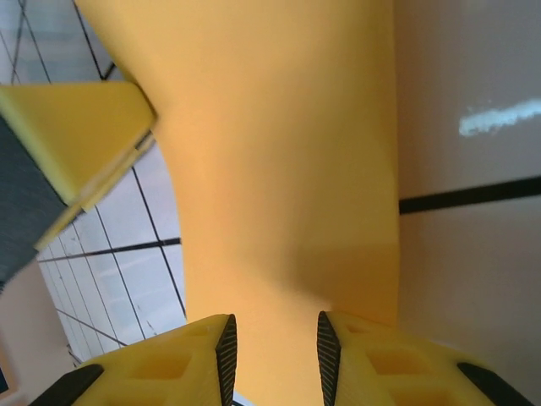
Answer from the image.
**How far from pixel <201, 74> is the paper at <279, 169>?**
~48 mm.

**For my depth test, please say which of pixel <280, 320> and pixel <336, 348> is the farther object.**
Pixel <280, 320>.

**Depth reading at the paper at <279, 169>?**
~106 mm.

